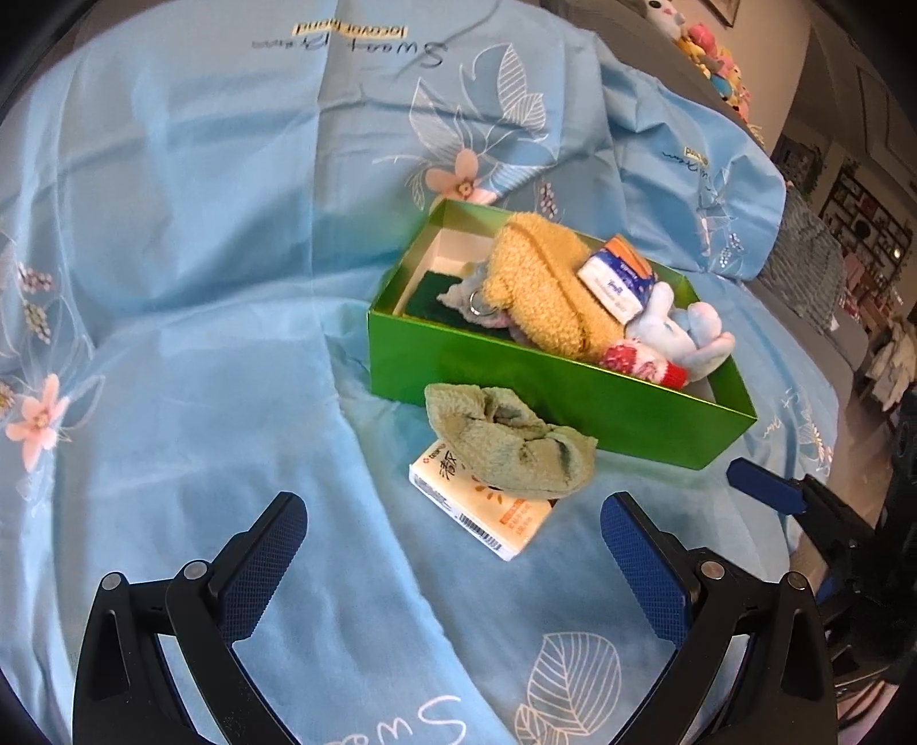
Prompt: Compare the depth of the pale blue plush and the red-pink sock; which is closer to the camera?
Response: red-pink sock

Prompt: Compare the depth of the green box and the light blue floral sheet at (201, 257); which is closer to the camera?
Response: green box

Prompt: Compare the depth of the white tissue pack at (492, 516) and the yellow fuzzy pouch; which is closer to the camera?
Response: white tissue pack

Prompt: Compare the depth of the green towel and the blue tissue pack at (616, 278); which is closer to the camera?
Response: green towel

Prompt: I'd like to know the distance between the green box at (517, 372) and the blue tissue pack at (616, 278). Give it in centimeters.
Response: 10.5

